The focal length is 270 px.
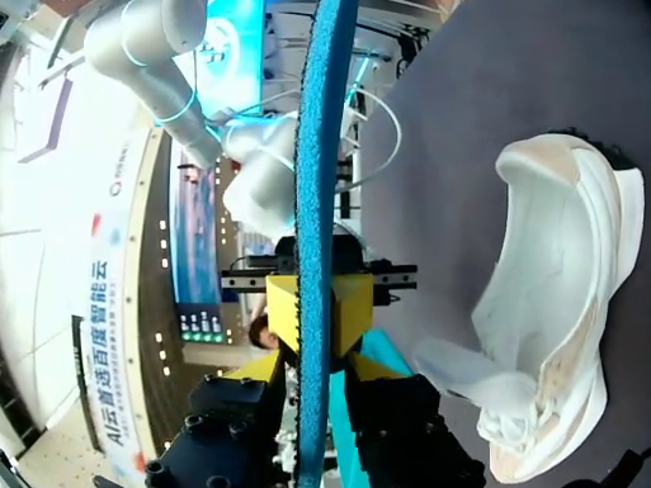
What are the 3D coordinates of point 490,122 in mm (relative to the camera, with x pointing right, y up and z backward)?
(204, 151, -261)

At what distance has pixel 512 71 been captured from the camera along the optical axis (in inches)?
7.80

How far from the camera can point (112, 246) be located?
5.266 m

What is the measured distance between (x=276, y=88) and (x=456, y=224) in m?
4.655

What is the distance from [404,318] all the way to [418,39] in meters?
2.262

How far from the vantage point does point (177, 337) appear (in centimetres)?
659.9

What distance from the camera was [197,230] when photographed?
604.8cm

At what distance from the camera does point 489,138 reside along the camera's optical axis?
0.270 metres

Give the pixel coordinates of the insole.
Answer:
(320, 131)

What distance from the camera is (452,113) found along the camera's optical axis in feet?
1.125

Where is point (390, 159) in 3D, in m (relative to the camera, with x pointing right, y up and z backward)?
(0.150, 0.196, -0.587)

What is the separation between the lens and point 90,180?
4257mm

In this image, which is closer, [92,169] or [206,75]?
[206,75]

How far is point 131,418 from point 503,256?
7.578 m

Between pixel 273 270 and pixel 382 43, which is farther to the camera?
pixel 382 43

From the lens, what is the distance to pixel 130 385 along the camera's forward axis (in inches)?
177.03

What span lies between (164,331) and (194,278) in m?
1.782

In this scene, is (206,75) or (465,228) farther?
(206,75)

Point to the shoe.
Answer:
(558, 308)
